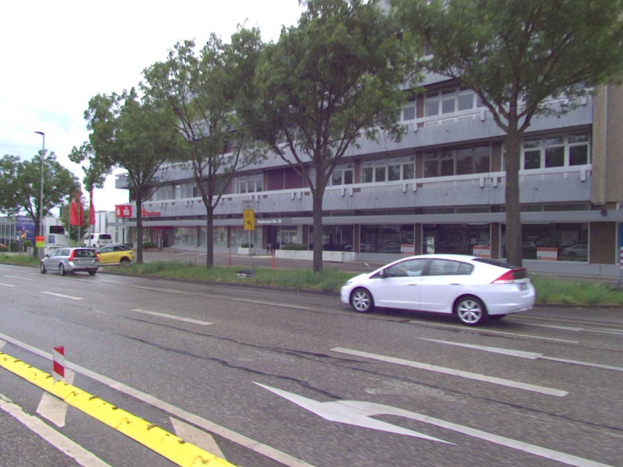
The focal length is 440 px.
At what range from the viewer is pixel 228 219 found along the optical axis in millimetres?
43682

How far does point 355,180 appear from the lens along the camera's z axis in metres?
40.9

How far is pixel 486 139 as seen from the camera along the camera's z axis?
2694cm

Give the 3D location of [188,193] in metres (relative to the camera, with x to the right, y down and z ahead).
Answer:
(-14.12, -4.46, 49.94)

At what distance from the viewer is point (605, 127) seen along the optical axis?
24.1 metres

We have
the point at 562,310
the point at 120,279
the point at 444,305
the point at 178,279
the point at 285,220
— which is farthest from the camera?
the point at 285,220

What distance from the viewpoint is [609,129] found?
24239 millimetres

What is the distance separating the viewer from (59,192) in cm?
3822

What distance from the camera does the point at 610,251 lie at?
24.1 meters

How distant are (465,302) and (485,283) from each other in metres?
0.54

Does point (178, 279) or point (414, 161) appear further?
point (414, 161)

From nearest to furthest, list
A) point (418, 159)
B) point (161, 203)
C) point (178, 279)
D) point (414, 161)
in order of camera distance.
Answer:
1. point (178, 279)
2. point (418, 159)
3. point (414, 161)
4. point (161, 203)

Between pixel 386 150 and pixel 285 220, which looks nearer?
pixel 386 150

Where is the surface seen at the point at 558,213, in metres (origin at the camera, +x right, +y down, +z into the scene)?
(13.68, -1.10, 25.68)

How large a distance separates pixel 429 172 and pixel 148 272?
18960 millimetres

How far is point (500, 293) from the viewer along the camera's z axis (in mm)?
8718

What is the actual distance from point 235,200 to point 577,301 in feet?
115

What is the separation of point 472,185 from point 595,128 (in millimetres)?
7031

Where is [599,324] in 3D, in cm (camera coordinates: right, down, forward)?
(613, 190, 994)

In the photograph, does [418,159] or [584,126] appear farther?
[418,159]

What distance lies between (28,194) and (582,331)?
39856mm

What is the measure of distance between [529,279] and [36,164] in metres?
41.9

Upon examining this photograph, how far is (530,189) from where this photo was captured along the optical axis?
25.4m
